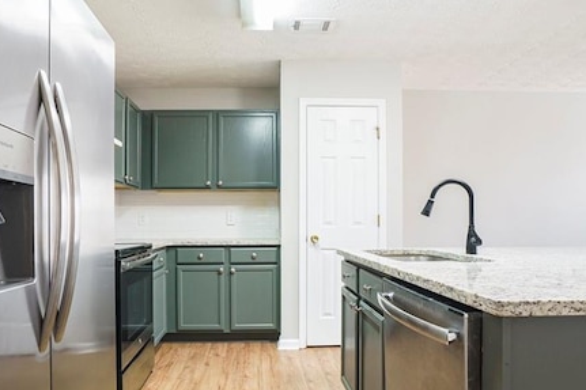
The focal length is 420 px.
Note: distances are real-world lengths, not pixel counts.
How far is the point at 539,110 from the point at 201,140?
3.69m

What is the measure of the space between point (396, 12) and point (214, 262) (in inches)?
91.1

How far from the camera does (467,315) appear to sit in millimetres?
937

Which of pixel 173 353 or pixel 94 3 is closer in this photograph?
pixel 94 3

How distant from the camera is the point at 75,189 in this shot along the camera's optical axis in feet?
3.31

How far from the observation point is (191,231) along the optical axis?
4192 millimetres

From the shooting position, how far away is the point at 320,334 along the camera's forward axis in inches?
138

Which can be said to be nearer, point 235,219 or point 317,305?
point 317,305

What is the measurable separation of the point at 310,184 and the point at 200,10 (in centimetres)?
155

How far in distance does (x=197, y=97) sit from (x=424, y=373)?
3.73 m

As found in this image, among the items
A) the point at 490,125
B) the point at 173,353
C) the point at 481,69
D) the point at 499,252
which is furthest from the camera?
the point at 490,125

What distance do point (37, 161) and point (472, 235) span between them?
1.88 metres

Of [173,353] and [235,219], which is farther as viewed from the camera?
[235,219]

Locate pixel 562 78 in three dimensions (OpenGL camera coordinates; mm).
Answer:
(2643, 1136, -4392)

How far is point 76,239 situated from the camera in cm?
100

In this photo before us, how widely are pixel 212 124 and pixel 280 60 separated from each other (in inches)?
32.2

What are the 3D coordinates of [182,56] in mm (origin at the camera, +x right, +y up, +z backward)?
(-901, 1119, -3499)

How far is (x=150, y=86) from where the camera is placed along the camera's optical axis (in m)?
4.23

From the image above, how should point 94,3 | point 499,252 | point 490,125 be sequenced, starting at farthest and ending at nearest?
point 490,125 > point 94,3 > point 499,252

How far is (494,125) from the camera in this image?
15.8 ft

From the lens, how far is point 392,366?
1.43 metres

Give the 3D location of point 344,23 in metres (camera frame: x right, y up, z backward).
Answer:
(0.35, 1.16, -2.99)

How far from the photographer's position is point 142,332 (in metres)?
2.52
